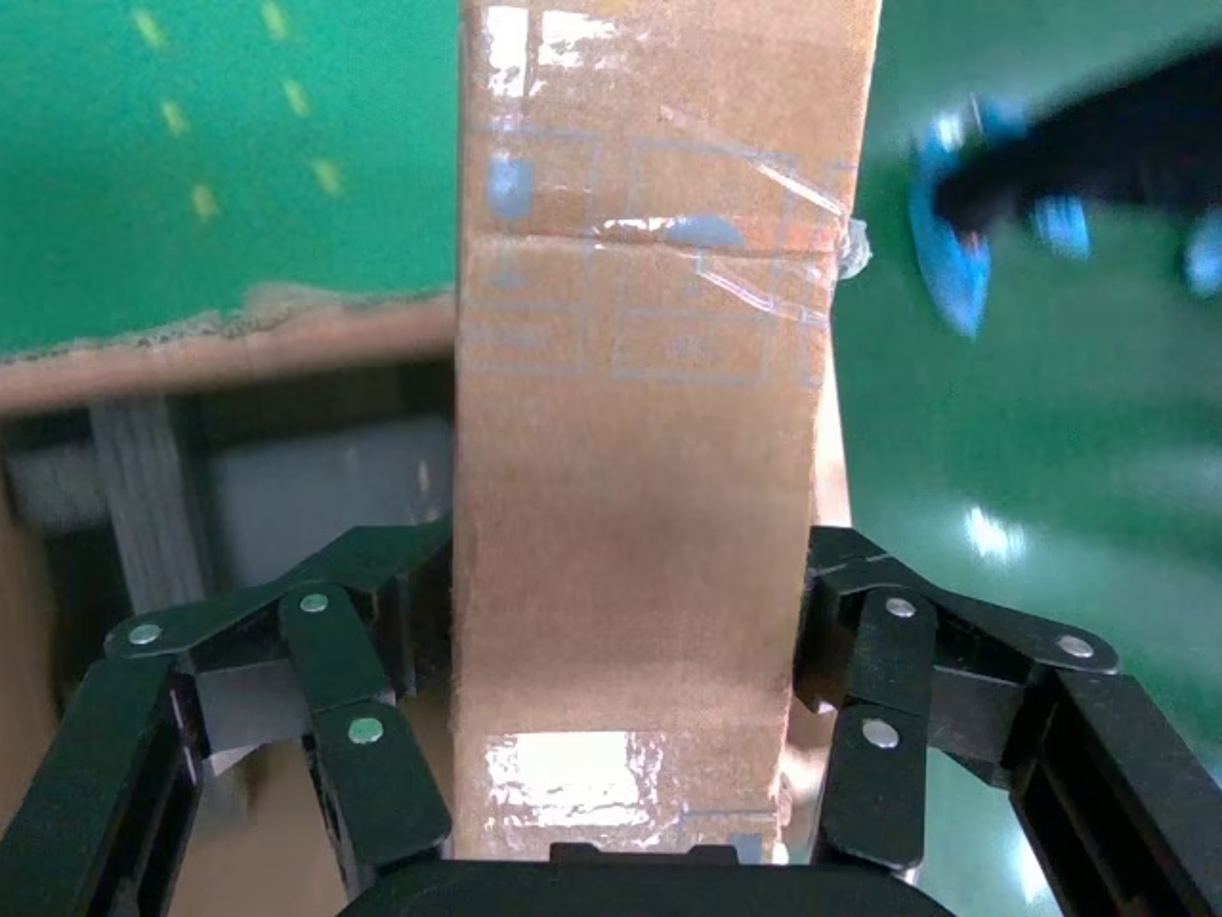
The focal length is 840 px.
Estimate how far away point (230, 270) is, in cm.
51.3
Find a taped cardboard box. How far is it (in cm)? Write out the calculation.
Location: (636, 383)
Opposite edges: (456, 426), (815, 432)
Size in the image = sqrt((815 - 456)**2 + (432 - 426)**2) = 359 px
Real size ~ 5.1 cm
Distance from the camera = focal length * real size / size in the image = 840 * 5.1 / 359 = 11.9 cm
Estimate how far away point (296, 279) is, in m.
0.523
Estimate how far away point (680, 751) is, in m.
0.125
